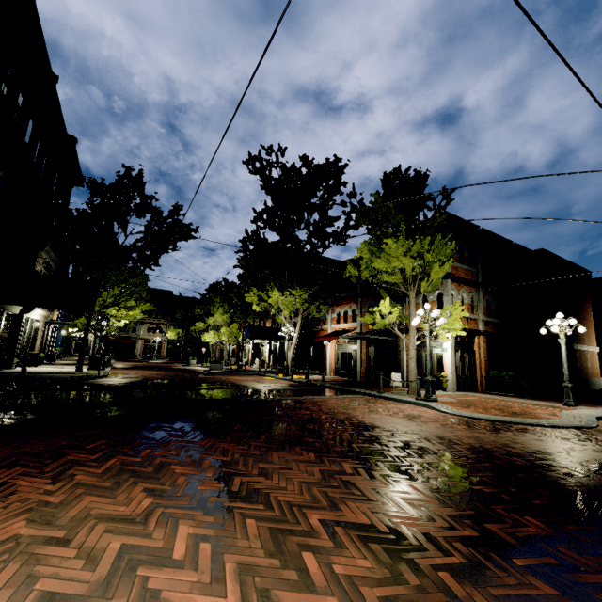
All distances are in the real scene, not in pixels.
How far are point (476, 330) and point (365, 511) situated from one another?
1658 cm

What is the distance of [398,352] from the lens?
1875cm

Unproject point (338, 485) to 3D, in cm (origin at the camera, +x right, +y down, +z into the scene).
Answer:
(46, 228, 371)

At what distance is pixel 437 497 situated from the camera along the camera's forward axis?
3539 mm

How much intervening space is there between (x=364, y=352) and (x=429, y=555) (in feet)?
63.2

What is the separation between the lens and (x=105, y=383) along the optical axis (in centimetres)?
1323

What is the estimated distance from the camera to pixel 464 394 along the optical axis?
48.5 ft

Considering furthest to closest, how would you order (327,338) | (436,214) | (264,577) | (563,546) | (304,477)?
(327,338) → (436,214) → (304,477) → (563,546) → (264,577)

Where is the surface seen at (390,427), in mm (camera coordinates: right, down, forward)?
(2122, 2988, 7109)

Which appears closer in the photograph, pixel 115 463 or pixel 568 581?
pixel 568 581

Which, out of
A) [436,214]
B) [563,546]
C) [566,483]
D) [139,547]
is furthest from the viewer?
[436,214]

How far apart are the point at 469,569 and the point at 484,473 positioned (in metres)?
2.53

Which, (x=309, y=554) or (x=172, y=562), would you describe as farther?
(x=309, y=554)

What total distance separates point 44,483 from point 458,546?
430 centimetres

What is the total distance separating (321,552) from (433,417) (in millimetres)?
7474

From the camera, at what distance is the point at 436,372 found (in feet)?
54.0

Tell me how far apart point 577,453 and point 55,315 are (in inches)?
1343

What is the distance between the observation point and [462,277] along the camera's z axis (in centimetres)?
1686

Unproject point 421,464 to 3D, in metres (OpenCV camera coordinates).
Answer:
(1.87, 2.53, 4.66)

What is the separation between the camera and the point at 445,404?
10641 mm

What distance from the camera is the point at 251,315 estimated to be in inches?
1184

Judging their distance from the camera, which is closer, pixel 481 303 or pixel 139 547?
pixel 139 547

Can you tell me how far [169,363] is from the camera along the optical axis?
3800cm
